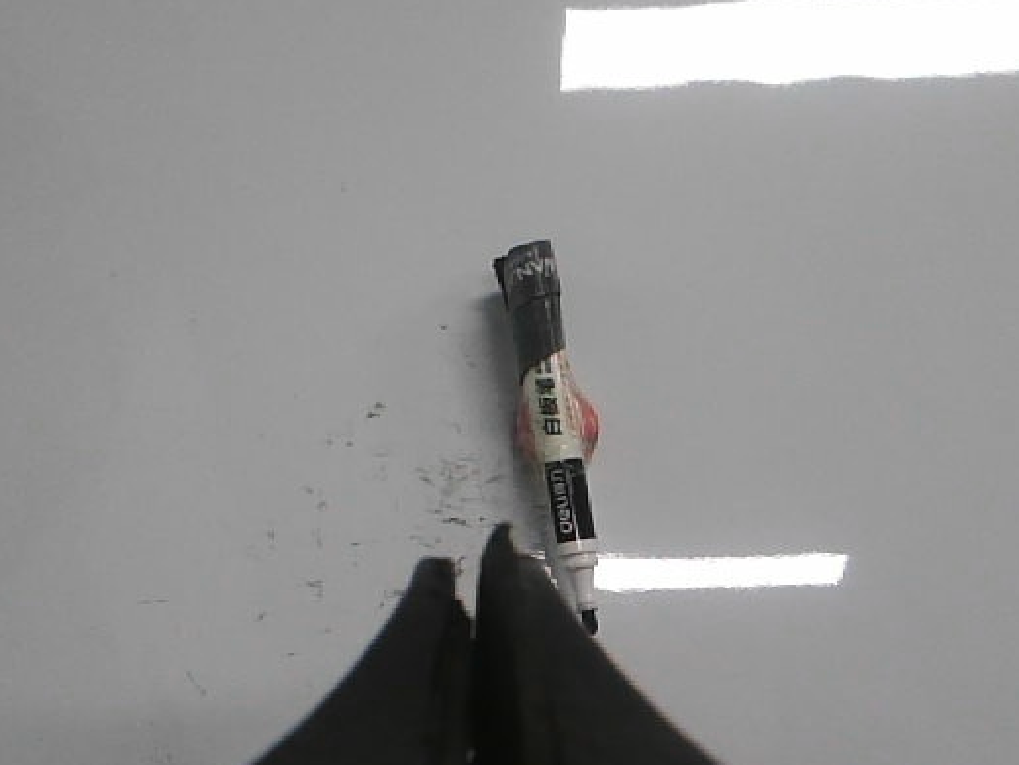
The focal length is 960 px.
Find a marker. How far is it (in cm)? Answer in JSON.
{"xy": [557, 424], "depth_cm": 33.0}
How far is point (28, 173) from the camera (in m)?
0.372
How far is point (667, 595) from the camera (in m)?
0.345
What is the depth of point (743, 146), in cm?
38.2
